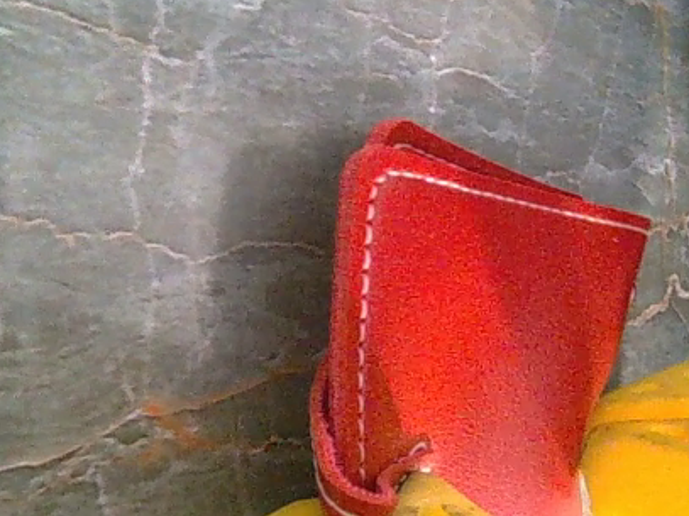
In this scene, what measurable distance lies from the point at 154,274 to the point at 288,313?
21mm

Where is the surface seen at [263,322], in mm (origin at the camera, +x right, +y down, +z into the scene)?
(-11, 9, 94)

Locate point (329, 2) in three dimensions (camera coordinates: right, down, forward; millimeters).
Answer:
(-2, -35, 93)

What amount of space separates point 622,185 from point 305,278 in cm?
7.9

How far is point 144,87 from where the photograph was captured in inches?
3.18

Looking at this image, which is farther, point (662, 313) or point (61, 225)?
point (662, 313)

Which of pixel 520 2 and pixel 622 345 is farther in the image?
pixel 622 345

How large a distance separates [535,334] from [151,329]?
0.199 feet

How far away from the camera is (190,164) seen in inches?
3.35

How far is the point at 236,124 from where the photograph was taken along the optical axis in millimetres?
88

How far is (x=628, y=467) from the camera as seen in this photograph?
4.38 inches

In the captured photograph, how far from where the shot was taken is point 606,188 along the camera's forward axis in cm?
13.6

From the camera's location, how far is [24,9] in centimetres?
7.2

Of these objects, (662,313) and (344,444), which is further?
(662,313)

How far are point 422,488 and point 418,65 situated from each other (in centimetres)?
6.3

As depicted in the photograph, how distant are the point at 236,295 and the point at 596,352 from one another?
6.9cm

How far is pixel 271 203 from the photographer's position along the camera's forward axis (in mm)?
92

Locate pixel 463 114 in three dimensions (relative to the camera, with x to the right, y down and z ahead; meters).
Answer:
(0.020, -0.024, 0.111)

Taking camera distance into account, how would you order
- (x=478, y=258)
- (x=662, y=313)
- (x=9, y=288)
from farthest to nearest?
(x=662, y=313)
(x=478, y=258)
(x=9, y=288)

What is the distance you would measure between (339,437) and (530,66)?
0.07 m

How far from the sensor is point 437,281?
3.61 inches

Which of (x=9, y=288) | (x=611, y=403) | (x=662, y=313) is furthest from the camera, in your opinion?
(x=662, y=313)

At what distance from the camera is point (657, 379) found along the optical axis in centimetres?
13.5
